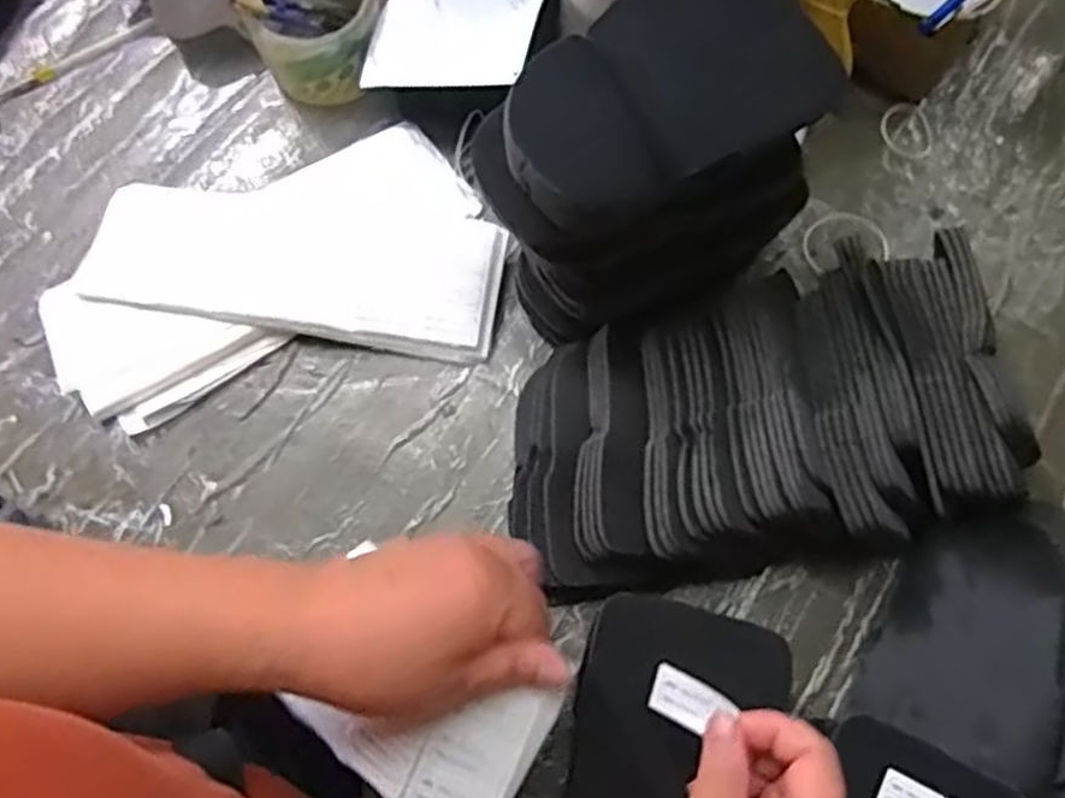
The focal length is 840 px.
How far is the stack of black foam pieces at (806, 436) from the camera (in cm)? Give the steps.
Edge pixels: (507, 519), (995, 350)
Actual span ≈ 30.5 cm
Span in pixels = √((995 − 507)² + (519 − 350)²) = 516 px
Depth = focal length × actual span / span in pixels = 840 × 30.5 / 516 = 49.7 cm
